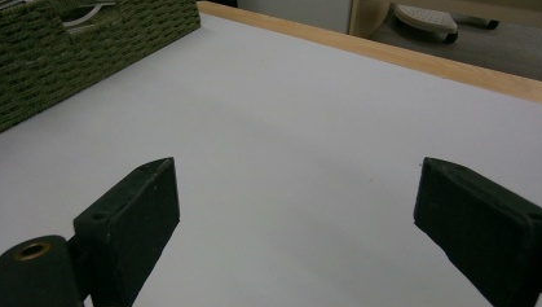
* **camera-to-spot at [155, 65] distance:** 18.0 inches
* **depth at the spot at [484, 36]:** 64.0 inches
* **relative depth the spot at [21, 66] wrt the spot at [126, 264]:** 11.2 inches
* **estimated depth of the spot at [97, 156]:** 12.7 inches
